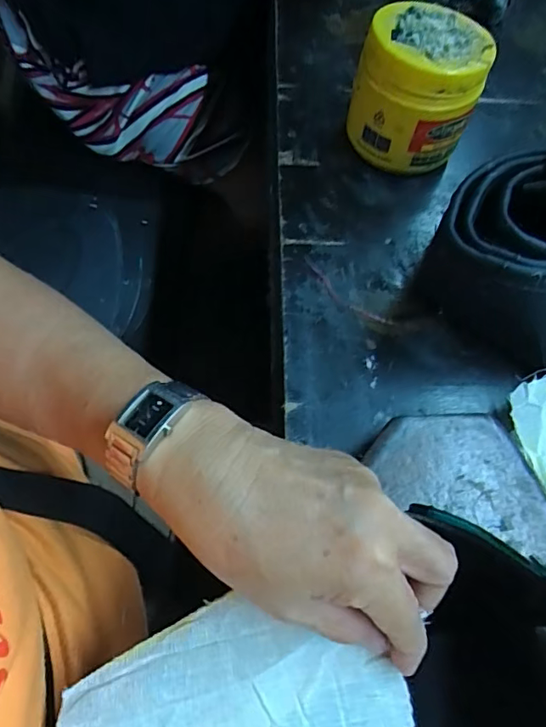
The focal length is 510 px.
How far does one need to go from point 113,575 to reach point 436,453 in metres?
0.21

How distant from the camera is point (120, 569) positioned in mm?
328

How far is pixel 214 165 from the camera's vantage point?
2.146 feet

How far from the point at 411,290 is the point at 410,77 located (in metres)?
0.14

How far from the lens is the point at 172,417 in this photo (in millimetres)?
221

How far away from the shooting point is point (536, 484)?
0.30 metres

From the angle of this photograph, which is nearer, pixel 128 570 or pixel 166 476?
pixel 166 476

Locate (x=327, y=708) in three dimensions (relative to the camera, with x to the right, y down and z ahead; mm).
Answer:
(25, 161, 239)

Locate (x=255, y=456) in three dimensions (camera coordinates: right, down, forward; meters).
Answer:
(-0.008, 0.040, 0.217)

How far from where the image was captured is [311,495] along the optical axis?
0.21m

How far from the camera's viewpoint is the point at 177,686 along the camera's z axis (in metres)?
0.23

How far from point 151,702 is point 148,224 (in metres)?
0.56

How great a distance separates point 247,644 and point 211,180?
0.58 meters

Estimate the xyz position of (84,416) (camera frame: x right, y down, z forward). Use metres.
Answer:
(-0.087, 0.025, 0.237)

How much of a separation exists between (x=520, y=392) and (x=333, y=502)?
18.2 cm

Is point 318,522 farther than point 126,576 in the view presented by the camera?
No

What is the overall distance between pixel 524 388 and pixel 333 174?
8.79 inches

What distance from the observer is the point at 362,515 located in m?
0.20

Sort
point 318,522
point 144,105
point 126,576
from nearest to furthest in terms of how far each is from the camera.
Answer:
point 318,522 < point 126,576 < point 144,105

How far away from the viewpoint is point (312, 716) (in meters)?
0.24

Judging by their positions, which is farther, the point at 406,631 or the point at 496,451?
the point at 496,451

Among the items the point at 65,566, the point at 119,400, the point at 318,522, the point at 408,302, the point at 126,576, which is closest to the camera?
the point at 318,522

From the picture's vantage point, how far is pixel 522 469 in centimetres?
29.9
